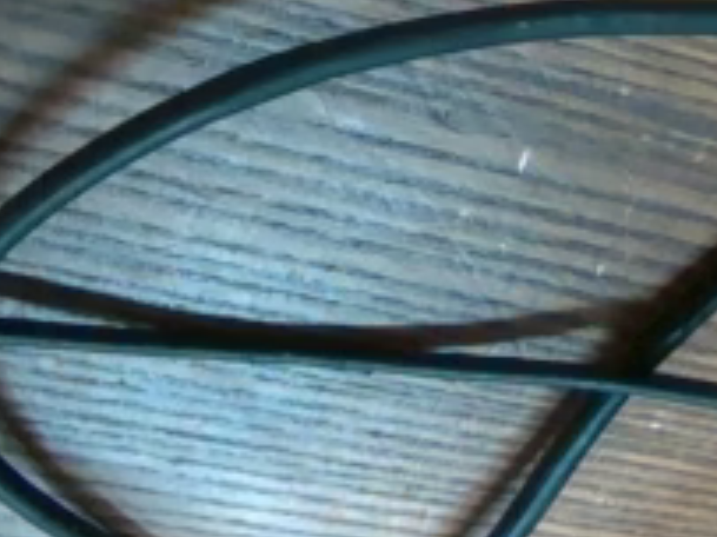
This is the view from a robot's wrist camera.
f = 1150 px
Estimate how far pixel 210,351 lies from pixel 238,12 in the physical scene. around 45 millimetres
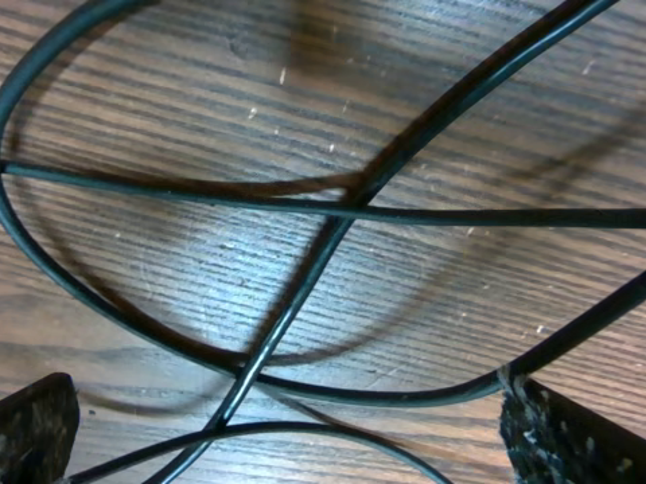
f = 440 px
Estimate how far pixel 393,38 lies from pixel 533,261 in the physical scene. around 67 millimetres
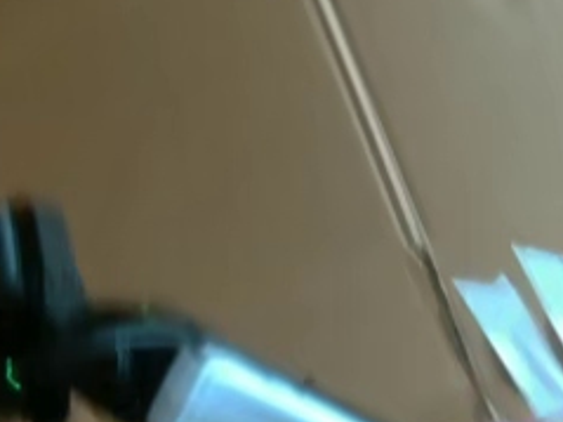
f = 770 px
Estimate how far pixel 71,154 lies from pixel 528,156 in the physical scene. around 494 millimetres
